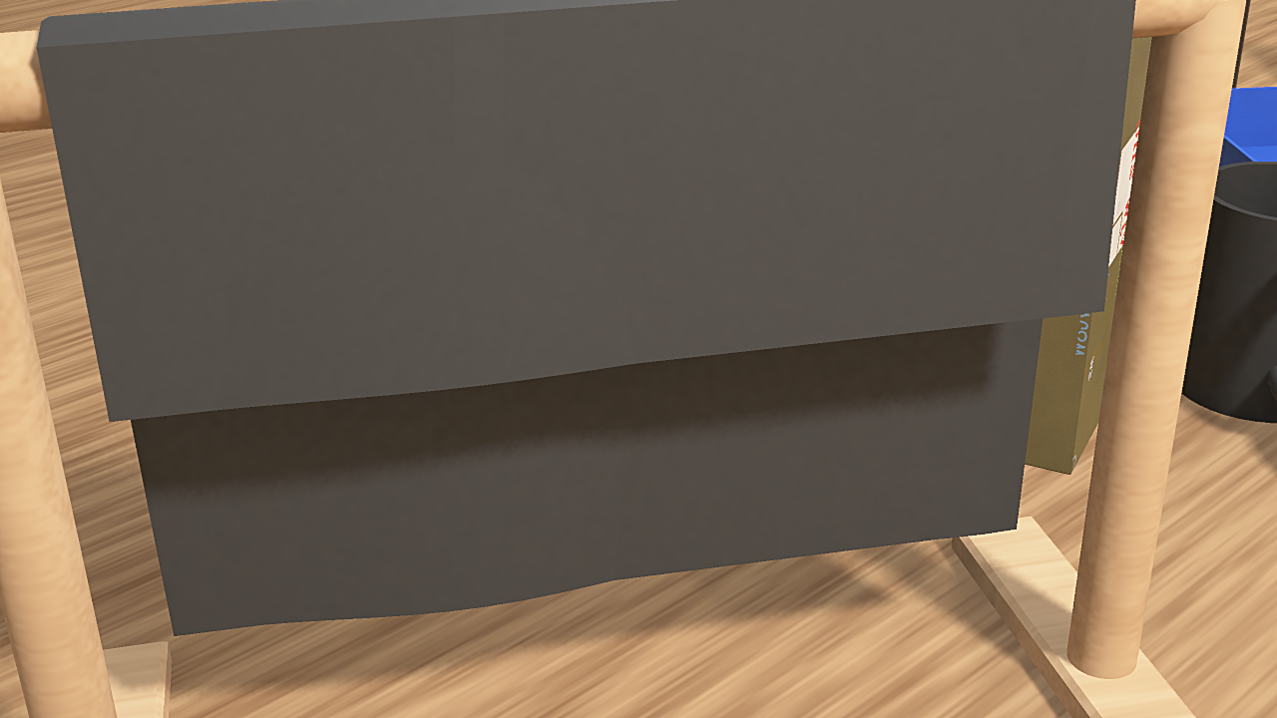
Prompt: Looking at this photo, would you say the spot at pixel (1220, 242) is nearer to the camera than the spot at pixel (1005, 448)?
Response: No.

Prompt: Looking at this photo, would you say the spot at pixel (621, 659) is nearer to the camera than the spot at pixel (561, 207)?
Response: No.

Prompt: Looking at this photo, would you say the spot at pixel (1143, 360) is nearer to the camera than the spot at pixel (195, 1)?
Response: Yes.

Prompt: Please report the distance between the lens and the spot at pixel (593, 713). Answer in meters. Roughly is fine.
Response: Looking through the camera, the spot at pixel (593, 713) is about 0.48 m away.

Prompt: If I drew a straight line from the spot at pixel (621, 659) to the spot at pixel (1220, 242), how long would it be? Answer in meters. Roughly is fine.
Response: The 3D distance between the spot at pixel (621, 659) and the spot at pixel (1220, 242) comes to 0.30 m.

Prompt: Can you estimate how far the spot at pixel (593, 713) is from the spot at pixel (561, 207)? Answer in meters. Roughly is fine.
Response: The spot at pixel (593, 713) lies at a distance from the spot at pixel (561, 207) of about 0.19 m.

